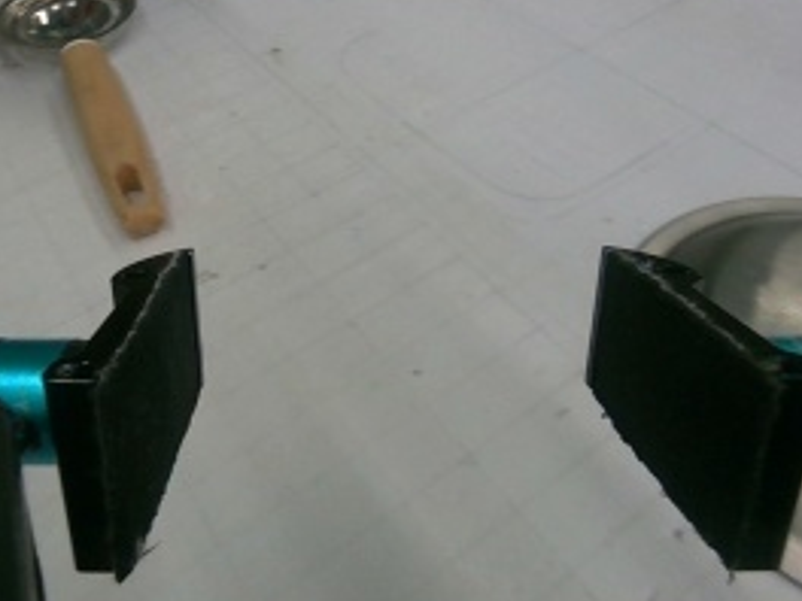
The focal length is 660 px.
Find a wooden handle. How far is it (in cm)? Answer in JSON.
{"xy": [101, 101], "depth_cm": 28.1}
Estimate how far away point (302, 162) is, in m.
0.275
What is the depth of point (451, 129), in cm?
28.2
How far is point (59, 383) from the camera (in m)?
0.068
